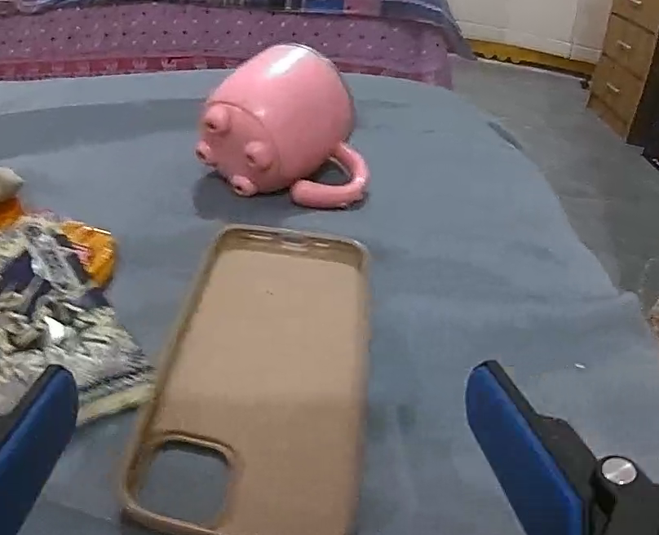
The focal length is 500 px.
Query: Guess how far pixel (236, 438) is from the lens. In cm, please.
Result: 16.6cm.
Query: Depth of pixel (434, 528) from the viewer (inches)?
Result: 5.9in.
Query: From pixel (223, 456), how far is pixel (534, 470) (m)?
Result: 0.112m.
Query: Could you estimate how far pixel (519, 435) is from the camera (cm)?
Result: 8.7cm.
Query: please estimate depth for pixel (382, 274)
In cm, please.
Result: 24.0cm.
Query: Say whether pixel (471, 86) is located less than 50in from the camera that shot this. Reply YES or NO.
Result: NO.
